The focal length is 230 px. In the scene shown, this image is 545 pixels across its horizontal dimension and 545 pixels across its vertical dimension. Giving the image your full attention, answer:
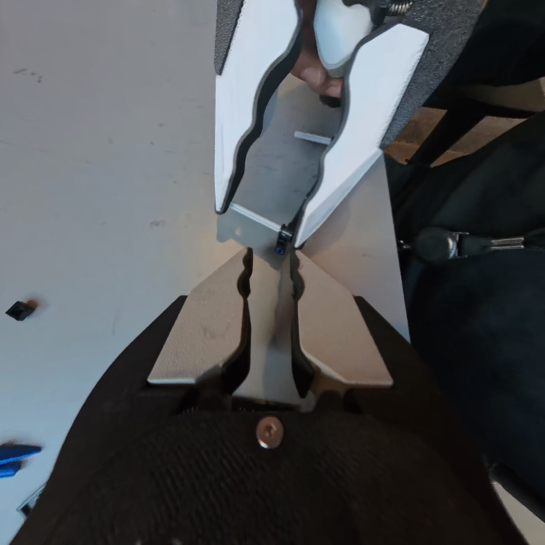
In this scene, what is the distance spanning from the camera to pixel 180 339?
0.076m

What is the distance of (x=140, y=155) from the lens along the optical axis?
163 mm

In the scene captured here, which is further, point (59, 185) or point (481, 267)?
point (481, 267)

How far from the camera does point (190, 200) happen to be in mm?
163

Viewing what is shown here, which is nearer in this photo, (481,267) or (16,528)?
(16,528)

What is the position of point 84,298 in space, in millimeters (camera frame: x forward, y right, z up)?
(137, -113, -15)

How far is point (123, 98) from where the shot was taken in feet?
0.558

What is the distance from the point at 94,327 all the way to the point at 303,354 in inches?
5.16

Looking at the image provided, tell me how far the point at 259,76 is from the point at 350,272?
5.20 inches

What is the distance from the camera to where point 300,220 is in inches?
4.88

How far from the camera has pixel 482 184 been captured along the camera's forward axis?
0.181m

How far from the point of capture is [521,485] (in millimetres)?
251

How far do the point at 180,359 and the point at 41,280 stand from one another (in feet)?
0.420

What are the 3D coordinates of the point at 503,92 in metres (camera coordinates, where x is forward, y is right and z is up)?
(0.284, 0.287, 0.223)

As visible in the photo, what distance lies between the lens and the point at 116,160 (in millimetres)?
159

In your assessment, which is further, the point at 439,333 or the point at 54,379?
the point at 439,333

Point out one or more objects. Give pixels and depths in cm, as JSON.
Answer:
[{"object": "worktop", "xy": [103, 176], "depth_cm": 15.5}]

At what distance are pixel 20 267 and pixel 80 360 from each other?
0.066 m
